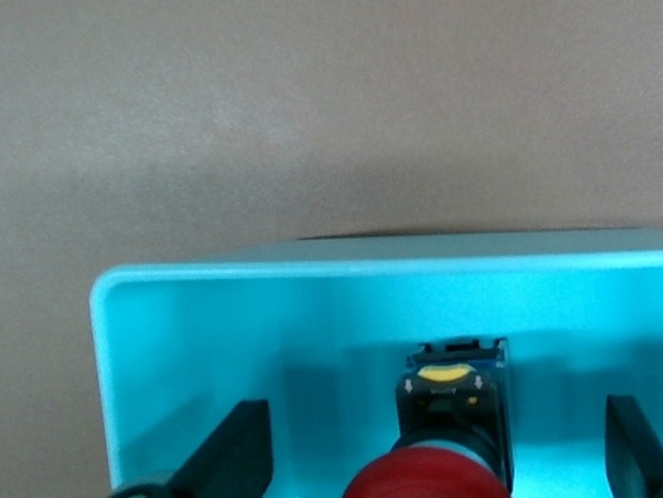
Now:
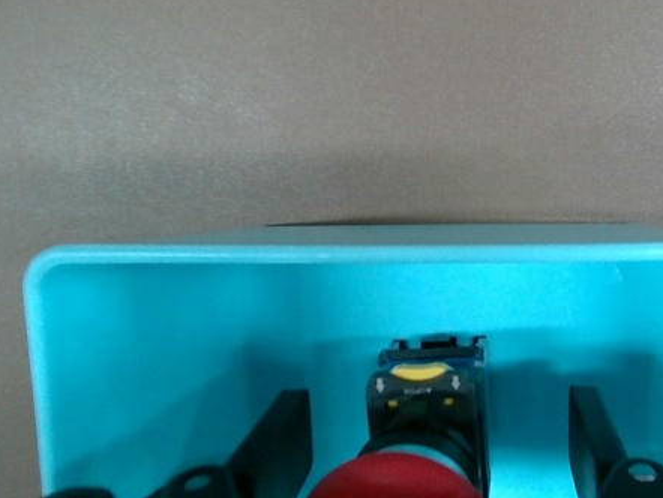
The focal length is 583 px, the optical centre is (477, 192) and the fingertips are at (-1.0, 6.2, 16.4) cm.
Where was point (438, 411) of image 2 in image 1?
[463, 409]
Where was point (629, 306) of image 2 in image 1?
[641, 308]
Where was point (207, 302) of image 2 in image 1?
[247, 312]
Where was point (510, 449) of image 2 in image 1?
[532, 442]
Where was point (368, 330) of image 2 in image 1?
[396, 336]
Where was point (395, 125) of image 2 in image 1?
[415, 141]
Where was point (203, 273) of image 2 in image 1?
[243, 287]
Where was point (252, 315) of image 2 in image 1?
[289, 324]
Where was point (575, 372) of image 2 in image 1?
[592, 370]
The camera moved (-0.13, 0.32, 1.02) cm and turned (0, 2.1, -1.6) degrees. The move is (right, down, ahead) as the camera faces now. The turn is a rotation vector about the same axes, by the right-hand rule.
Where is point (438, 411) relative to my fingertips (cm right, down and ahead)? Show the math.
In image 1: (463, 409)
Lens distortion: small
Corrected for the turn = (463, 409) rotated by (0, -2.1, 1.6) degrees = (436, 409)
Shift in x = 436 - 438 = -2 px, too small to triangulate
Estimated depth ~ 13.4 cm
Right of the camera = (x - centre x) * depth / focal length = (438 - 477) * 13.4 / 583 = -0.9 cm
Down from the camera = (y - centre y) * depth / focal length = (411 - 192) * 13.4 / 583 = 5.0 cm
From the fingertips = (right, down, depth) - fingertips = (-0.9, 5.0, 13.4) - (-1.0, 6.2, 16.4) = (0.1, -1.2, -3.0) cm
Between the fingers? maybe
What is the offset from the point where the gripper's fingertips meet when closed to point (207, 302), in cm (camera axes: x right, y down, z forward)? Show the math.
In image 1: (247, 312)
Lens distortion: small
Corrected for the turn = (247, 312) rotated by (0, -2.1, 1.6) degrees = (219, 307)
Shift in x = 219 - 207 = 12 px
Pixels from centre = 219 - 477 = -258 px
Depth = (focal length * move right - pixels from centre * move ahead) / shift = (583 * (-0.13) - (-258) * 1.02) / 12 = (-75.79 - (-263.16)) / 12 = 187.37 / 12 = 15.6 cm
Right of the camera = (x - centre x) * depth / focal length = (207 - 477) * 15.6 / 583 = -7.2 cm
Down from the camera = (y - centre y) * depth / focal length = (302 - 192) * 15.6 / 583 = 2.9 cm
From the fingertips = (right, down, depth) - fingertips = (-7.2, 2.9, 15.6) - (-1.0, 6.2, 16.4) = (-6.2, -3.3, -0.8) cm
Between the fingers? no
